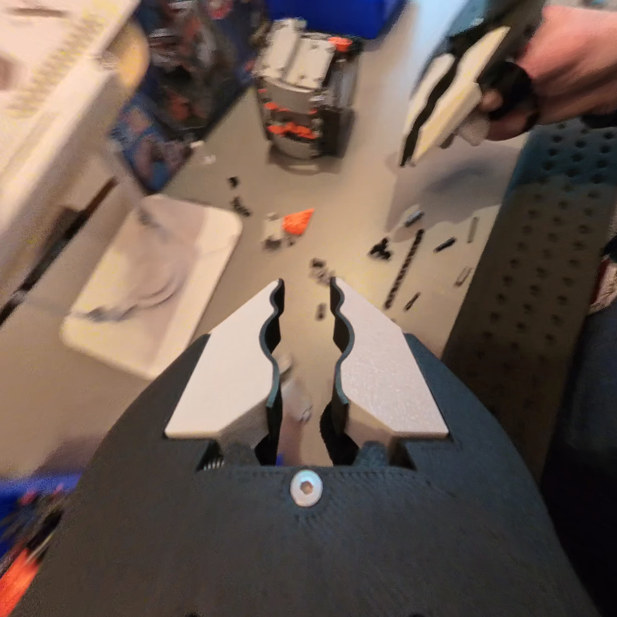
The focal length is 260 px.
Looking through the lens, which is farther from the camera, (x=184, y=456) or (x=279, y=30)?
(x=279, y=30)

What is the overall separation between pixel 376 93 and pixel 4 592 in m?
0.698

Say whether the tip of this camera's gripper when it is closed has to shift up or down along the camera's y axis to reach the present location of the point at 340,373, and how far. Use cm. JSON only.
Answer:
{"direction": "down", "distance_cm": 3.5}

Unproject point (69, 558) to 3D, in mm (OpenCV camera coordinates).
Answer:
(-41, 42, 44)

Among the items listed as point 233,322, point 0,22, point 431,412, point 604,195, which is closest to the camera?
point 431,412

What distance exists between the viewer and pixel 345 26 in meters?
0.414

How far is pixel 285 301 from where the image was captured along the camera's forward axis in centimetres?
30.1

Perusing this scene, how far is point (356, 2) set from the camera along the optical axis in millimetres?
380

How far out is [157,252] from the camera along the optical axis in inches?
12.92

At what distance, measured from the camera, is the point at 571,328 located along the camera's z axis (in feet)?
0.777

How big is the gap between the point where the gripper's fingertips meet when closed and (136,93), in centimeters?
33.0

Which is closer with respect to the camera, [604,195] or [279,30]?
[604,195]

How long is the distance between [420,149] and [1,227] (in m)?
0.296

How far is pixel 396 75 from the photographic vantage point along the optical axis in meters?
0.386

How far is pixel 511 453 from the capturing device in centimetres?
5.8

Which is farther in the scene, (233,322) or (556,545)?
(233,322)

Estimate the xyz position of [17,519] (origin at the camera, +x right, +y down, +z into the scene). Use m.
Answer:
(-0.282, 0.205, 0.251)

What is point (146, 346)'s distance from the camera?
0.301 metres

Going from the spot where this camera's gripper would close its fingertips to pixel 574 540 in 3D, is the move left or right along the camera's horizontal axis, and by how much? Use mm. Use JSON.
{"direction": "right", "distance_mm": 201}

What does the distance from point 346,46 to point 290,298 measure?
297 millimetres

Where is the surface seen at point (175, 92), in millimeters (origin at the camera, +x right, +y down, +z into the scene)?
(-167, -273, 327)

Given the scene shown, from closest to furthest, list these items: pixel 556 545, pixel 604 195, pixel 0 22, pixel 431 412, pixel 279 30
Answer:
1. pixel 556 545
2. pixel 431 412
3. pixel 0 22
4. pixel 604 195
5. pixel 279 30

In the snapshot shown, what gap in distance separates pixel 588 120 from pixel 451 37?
0.166 metres

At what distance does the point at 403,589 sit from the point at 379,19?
594mm

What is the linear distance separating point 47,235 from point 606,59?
64.0 cm

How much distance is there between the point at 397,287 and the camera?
0.931 feet

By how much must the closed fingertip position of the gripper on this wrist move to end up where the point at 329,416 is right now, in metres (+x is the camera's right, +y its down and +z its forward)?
(0.021, 0.124, 0.108)
